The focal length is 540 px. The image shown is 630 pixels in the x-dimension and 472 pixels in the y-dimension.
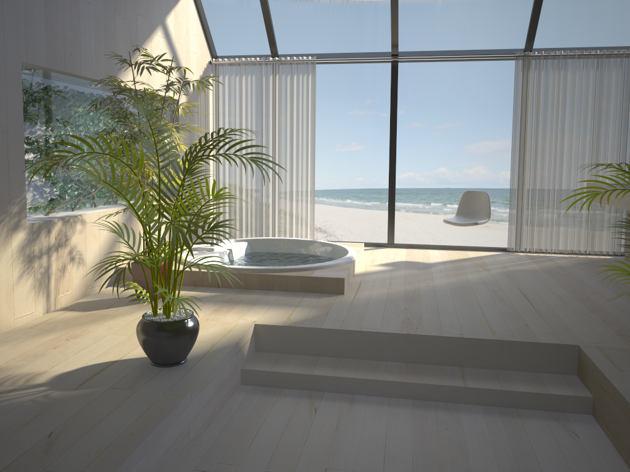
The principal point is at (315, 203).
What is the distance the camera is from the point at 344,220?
1637 centimetres

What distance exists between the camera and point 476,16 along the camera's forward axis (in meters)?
15.4

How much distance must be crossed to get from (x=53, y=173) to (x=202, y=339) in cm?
158

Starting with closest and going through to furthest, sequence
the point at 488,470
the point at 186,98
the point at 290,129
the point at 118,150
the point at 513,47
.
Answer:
the point at 488,470 < the point at 118,150 < the point at 186,98 < the point at 290,129 < the point at 513,47

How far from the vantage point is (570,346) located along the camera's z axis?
2979mm

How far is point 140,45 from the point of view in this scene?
4607mm

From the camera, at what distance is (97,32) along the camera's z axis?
3978mm

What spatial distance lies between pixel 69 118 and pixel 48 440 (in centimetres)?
243

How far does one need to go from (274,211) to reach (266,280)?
213cm

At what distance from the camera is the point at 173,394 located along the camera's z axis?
2.31 metres

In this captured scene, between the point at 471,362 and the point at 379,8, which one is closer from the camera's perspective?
the point at 471,362

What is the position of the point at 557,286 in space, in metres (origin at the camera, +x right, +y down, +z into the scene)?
(1.93, 0.66, 4.32)

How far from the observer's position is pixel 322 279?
403cm

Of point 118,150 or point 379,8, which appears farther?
point 379,8

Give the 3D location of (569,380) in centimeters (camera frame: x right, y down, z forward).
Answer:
(137, 95, 292)

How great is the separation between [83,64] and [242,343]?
2277 millimetres

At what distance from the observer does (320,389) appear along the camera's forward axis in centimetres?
297

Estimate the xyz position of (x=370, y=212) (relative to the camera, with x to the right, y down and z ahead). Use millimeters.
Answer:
(1652, 270, 16337)

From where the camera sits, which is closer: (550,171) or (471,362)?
(471,362)

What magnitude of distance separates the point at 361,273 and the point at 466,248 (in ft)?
5.68

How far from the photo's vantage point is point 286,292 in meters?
4.05

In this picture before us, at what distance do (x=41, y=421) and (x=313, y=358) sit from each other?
153cm

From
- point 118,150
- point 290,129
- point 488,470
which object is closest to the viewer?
point 488,470
